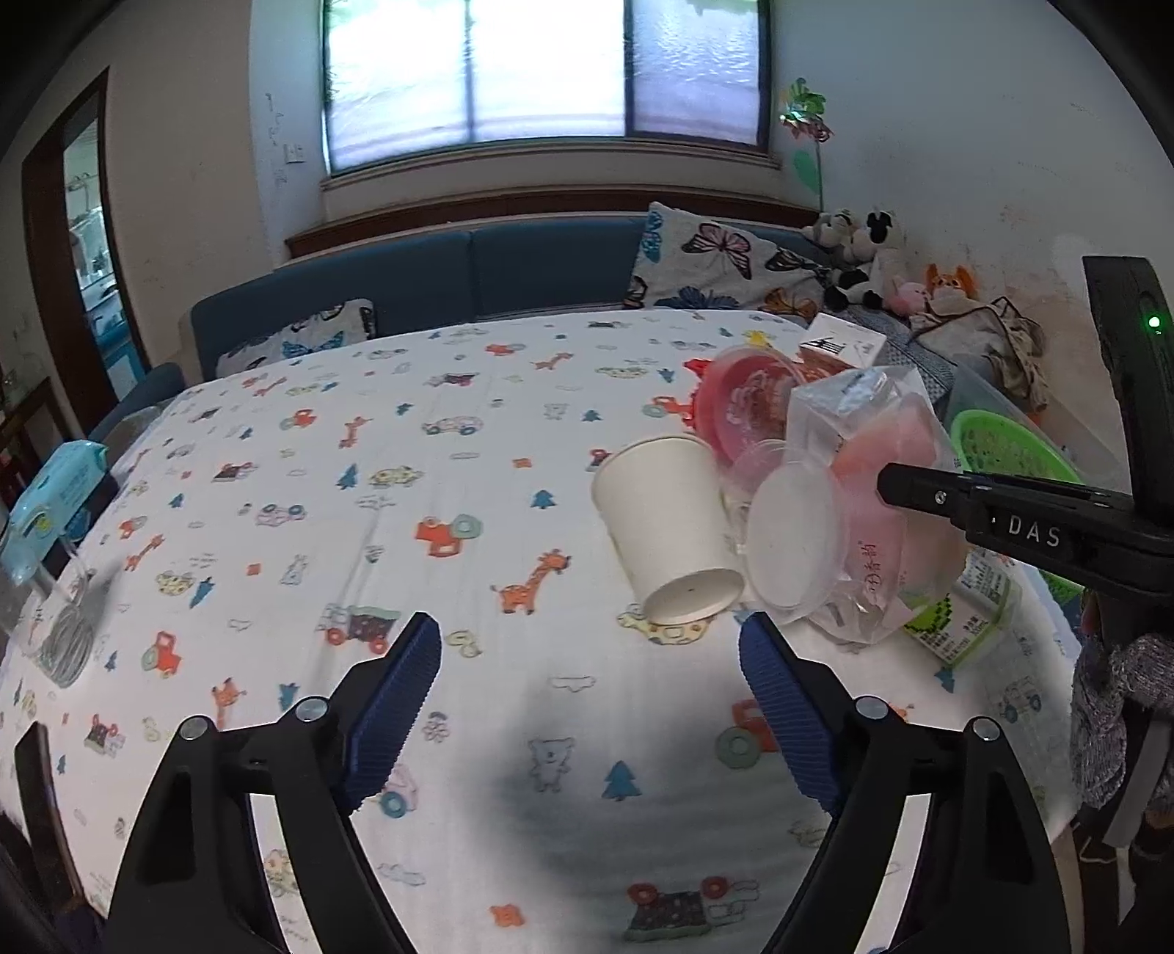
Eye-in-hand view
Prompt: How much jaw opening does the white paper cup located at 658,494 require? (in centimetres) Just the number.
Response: 5.8

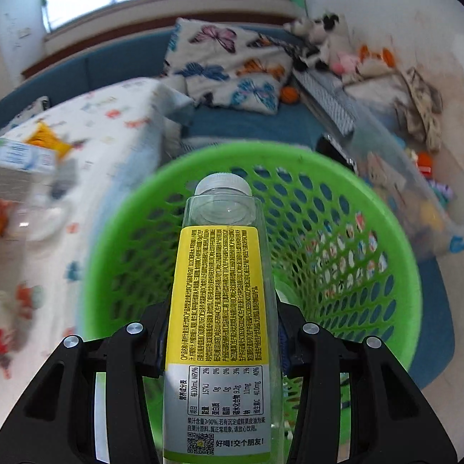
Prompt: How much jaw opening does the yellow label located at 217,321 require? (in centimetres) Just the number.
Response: 3.5

